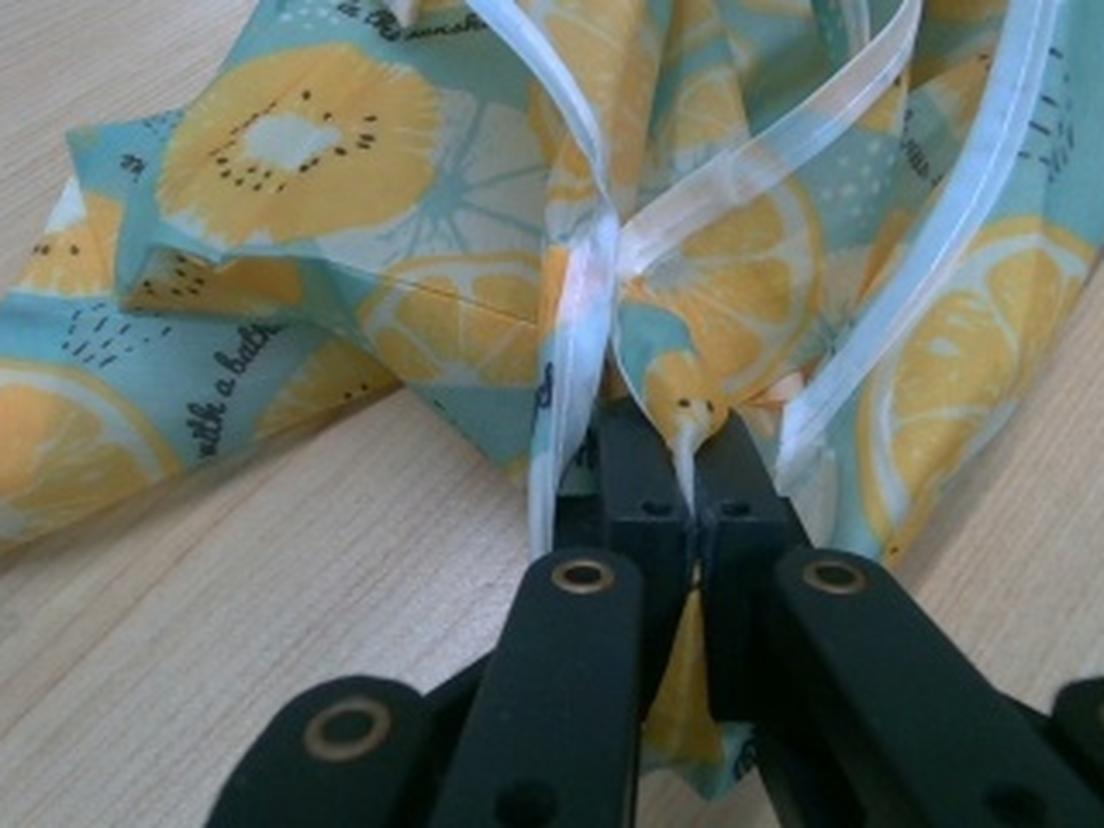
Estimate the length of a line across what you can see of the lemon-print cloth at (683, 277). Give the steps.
Actual span ~ 18.3 cm
Edge pixels: (19, 285), (1088, 273)
Span in pixels = sqrt((1088 - 19)**2 + (285 - 273)**2) = 1069 px
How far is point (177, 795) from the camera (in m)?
0.111
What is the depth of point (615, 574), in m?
0.072
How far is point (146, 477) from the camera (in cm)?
12.9
